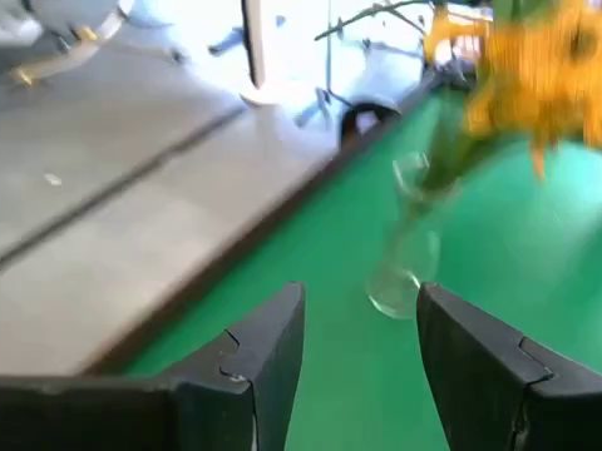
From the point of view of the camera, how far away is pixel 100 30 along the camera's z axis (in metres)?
3.216

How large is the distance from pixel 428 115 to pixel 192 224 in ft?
4.357

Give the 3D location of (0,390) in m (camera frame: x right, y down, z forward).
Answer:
(-0.026, 0.014, 0.036)

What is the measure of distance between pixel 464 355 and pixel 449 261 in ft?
1.200

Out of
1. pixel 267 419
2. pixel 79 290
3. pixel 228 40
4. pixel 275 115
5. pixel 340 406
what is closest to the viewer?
pixel 267 419

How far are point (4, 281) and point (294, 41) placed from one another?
7.688ft

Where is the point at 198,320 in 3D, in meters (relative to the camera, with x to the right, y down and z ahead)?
(-0.094, 0.088, 0.381)

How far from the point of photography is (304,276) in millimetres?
409

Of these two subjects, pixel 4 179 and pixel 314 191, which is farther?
pixel 4 179

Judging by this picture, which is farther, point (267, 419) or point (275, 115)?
point (275, 115)

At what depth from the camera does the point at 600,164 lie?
0.511 meters

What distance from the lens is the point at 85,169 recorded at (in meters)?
2.053

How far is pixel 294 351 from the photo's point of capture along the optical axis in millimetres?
86

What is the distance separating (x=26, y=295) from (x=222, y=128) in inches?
47.63

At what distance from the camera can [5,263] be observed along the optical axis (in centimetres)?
165.3

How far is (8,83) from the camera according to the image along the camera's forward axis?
2.705 metres

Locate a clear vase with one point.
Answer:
(404, 256)

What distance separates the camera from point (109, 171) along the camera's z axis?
6.683 ft
